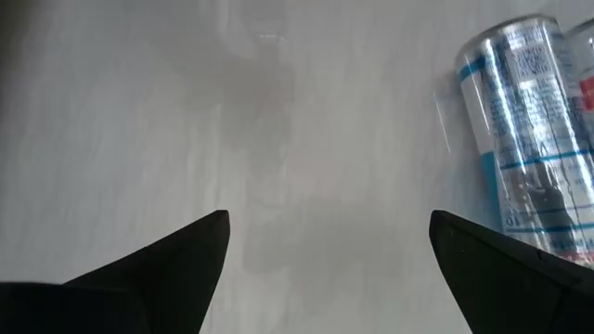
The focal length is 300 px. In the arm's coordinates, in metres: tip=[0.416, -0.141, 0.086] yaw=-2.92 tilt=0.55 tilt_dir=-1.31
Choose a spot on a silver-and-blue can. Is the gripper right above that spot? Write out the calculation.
Silver-and-blue can: at (529, 139)
Spot straight below the gripper: (319, 226)
Error right in the picture ≈ 0.106 m
Error up in the picture ≈ 0.043 m
Picture right, in the arm's axes = (cos(yaw), sin(yaw)) = (cos(-2.92), sin(-2.92)) = (-0.976, -0.220)
Picture up, in the arm's axes = (-sin(yaw), cos(yaw)) = (0.220, -0.976)
Move = error right × picture right + error up × picture up = 0.106 × (-0.976, -0.220) + 0.043 × (0.220, -0.976) = (-0.094, -0.065) m
Target = tip + move = (0.416, -0.141) + (-0.094, -0.065) = (0.322, -0.206) m
Distance to move = √((-0.094)² + (-0.065)²) = 0.114 m
Lined up (within 0.02 m)? 0.114 ≥ 0.02, so no
